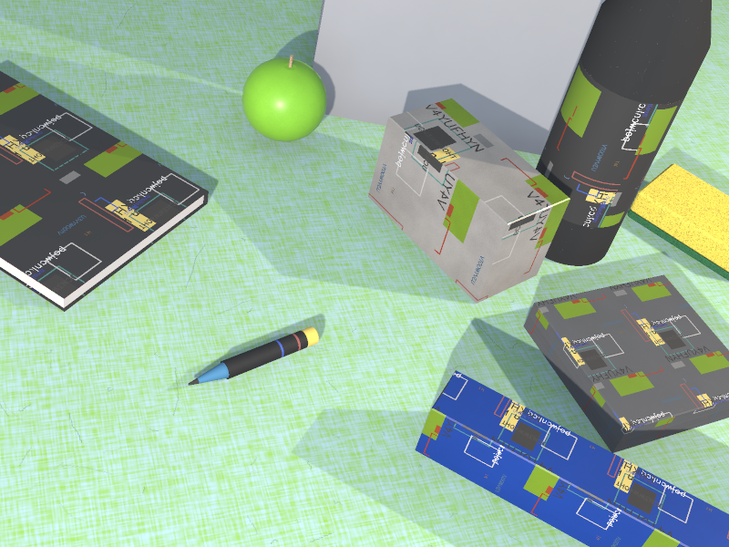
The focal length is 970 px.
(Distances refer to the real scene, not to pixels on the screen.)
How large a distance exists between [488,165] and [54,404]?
329mm

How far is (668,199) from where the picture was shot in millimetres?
785

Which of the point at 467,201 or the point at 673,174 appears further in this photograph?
the point at 673,174

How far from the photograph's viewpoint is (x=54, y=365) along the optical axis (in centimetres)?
58.4

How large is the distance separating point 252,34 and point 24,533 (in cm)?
52.9

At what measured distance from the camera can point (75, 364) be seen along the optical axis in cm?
58.8

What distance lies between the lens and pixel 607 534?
1.812 ft

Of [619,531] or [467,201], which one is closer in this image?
[619,531]

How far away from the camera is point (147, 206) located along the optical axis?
2.232 ft

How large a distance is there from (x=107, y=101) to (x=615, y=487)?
1.603ft

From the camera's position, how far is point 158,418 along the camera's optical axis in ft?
1.875

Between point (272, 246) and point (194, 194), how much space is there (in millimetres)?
67

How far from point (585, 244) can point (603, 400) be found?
152 millimetres

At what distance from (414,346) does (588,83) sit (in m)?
0.212

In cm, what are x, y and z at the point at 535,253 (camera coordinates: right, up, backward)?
(12.3, 1.4, -70.0)

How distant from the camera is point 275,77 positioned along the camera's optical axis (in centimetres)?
74.3

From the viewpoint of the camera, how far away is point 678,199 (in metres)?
0.788

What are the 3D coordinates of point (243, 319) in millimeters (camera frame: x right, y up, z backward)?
(-79, -30, -640)

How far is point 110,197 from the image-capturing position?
2.230ft

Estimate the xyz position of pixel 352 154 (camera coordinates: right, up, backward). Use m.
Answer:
(-0.010, 0.096, -0.790)

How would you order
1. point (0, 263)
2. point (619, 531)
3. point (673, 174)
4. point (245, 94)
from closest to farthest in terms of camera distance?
point (619, 531) → point (0, 263) → point (245, 94) → point (673, 174)

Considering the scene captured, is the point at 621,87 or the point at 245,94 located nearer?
the point at 621,87

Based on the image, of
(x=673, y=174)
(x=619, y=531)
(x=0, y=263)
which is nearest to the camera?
(x=619, y=531)
